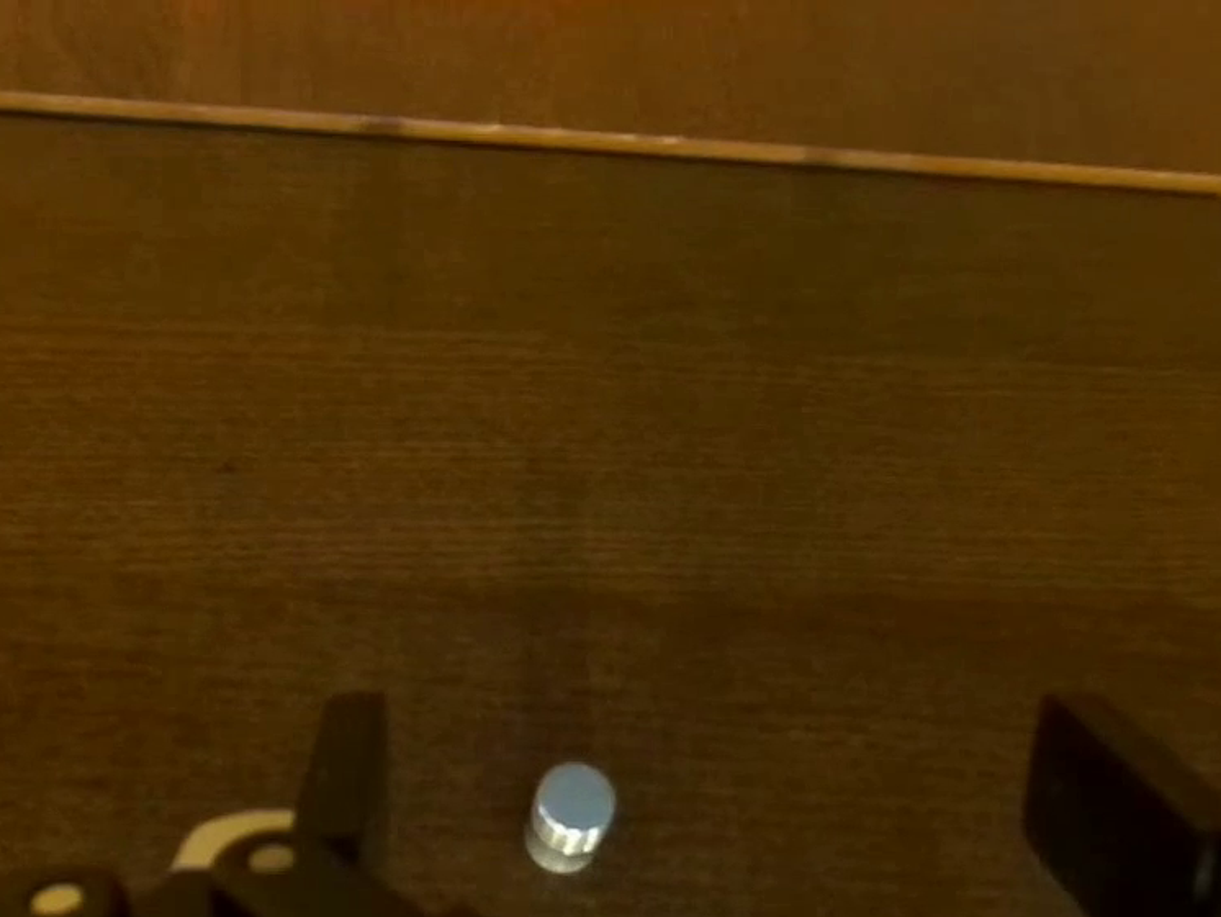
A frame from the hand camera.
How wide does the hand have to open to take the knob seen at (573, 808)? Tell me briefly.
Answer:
1.2 cm wide.
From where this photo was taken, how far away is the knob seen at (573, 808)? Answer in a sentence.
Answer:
The camera is 18.2 cm from the knob seen at (573, 808).
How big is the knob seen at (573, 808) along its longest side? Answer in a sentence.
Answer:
It comes to about 1.9 cm.
